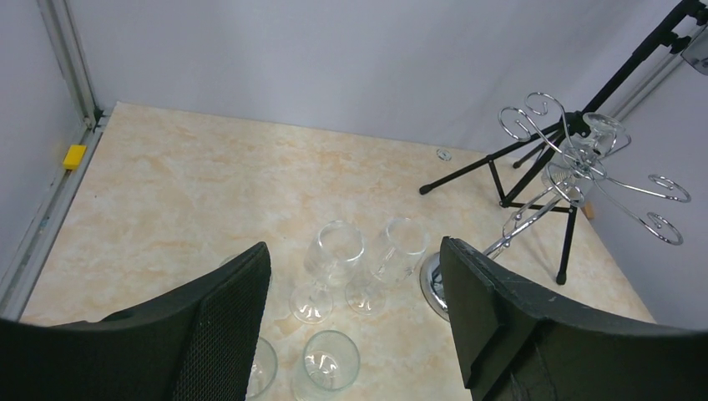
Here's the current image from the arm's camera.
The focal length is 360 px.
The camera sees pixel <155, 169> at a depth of 63 cm.
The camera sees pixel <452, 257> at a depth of 13 cm.
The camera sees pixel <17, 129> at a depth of 51 cm.
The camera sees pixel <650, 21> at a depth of 76 cm.
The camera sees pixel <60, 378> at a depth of 5 cm.
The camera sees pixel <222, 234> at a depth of 59 cm.
